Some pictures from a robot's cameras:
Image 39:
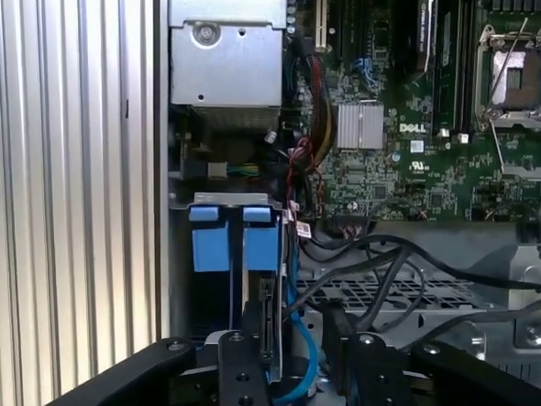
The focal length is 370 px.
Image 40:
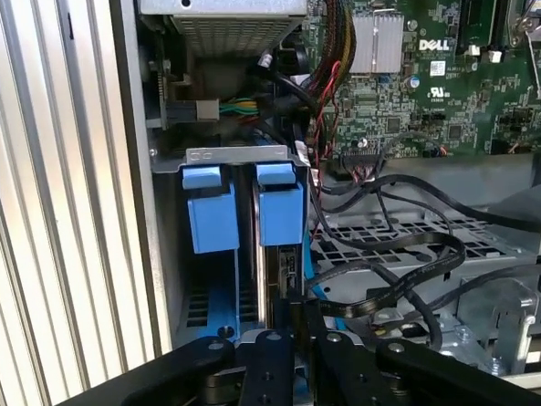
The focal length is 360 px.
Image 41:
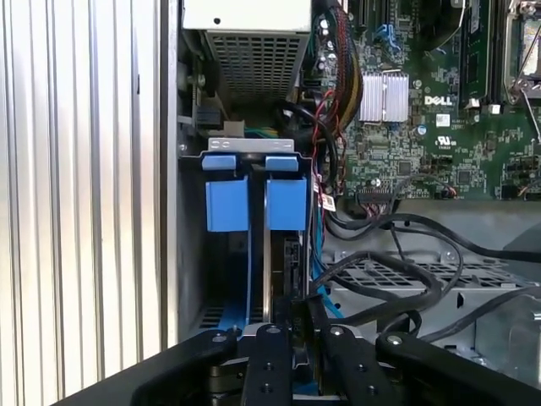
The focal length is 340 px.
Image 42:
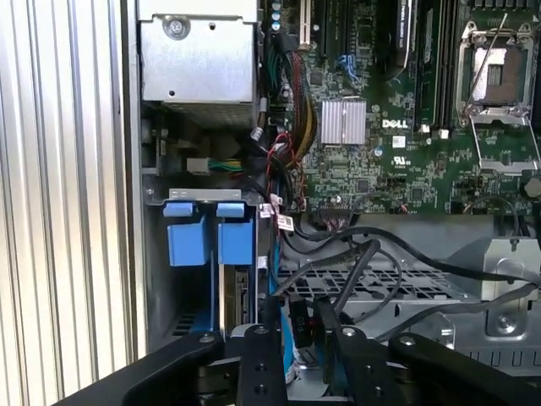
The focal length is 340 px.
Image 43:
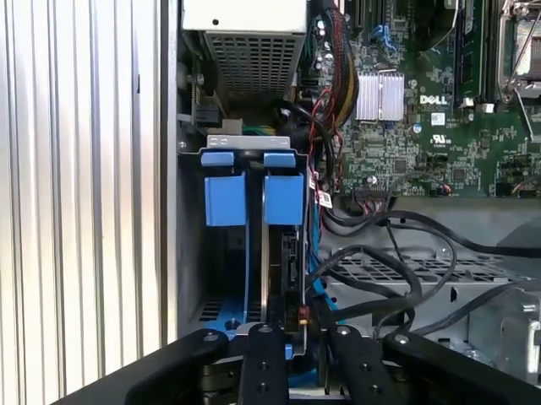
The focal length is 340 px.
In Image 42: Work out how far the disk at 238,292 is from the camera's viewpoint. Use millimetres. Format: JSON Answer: {"answer_mm": 219}
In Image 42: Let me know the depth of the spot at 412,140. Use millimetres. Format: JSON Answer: {"answer_mm": 343}
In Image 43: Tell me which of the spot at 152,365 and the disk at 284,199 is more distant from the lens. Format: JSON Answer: {"answer": "disk at 284,199"}
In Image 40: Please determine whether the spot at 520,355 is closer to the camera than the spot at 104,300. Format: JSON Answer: {"answer": true}
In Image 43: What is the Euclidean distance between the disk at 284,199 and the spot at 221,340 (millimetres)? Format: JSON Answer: {"answer_mm": 91}
